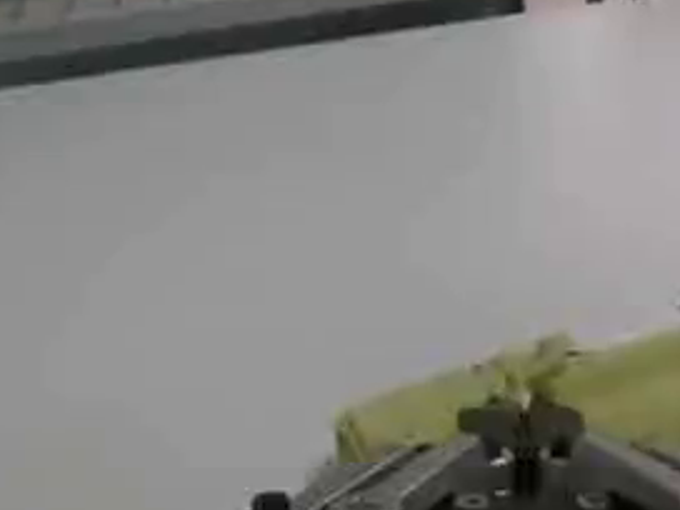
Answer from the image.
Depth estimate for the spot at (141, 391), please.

Approx. 299 millimetres

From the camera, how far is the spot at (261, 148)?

Approx. 461 millimetres

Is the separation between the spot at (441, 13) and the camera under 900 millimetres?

No

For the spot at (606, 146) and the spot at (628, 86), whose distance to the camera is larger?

The spot at (628, 86)

